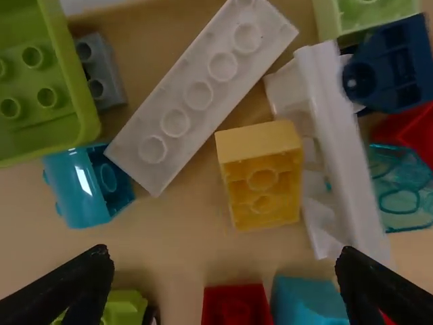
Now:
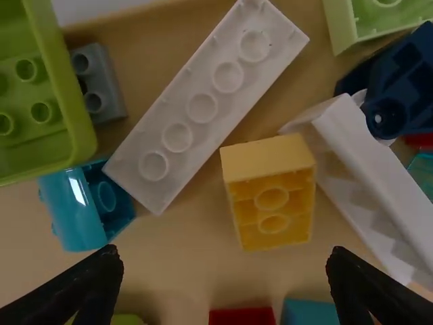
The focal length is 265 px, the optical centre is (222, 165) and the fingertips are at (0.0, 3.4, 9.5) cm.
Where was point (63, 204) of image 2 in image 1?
[66, 184]
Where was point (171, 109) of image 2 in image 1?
[169, 96]
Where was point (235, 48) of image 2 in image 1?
[229, 40]
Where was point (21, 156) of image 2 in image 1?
[26, 138]
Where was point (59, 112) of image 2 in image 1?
[63, 97]
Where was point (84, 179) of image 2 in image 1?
[88, 160]
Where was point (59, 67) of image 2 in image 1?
[67, 53]
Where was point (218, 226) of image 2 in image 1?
[212, 208]
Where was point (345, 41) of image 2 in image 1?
[331, 34]
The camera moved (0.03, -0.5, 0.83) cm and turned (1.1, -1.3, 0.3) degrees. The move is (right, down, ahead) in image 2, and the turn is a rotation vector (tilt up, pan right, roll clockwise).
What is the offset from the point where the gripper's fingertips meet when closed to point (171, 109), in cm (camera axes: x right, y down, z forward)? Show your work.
Same point in image 1: (169, 96)
Lens distortion: small
Corrected for the turn = (169, 96) rotated by (-1.1, 1.3, -0.3) degrees = (175, 102)
Parallax in y = 102 - 109 = -7 px, too small to triangulate
Depth by eye ~ 11.0 cm
Right of the camera = (x - centre x) * depth / focal length = (171 - 222) * 11.0 / 265 = -2.1 cm
Down from the camera = (y - centre y) * depth / focal length = (109 - 165) * 11.0 / 265 = -2.3 cm
From the fingertips = (right, down, depth) - fingertips = (-2.1, -2.3, 11.0) - (0.0, 3.4, 9.5) = (-2.1, -5.7, 1.5) cm
Would closing now pinch that exact spot? no
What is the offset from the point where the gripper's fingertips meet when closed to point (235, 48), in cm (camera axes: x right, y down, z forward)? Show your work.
Same point in image 1: (229, 40)
Lens distortion: small
Corrected for the turn = (229, 40) rotated by (-1.1, 1.3, -0.3) degrees = (234, 46)
Parallax in y = 46 - 48 = -2 px, too small to triangulate
Depth by eye ~ 10.7 cm
Right of the camera = (x - centre x) * depth / focal length = (235 - 222) * 10.7 / 265 = 0.5 cm
Down from the camera = (y - centre y) * depth / focal length = (48 - 165) * 10.7 / 265 = -4.7 cm
From the fingertips = (right, down, depth) - fingertips = (0.5, -4.7, 10.7) - (0.0, 3.4, 9.5) = (0.5, -8.1, 1.2) cm
Would closing now pinch that exact spot? no
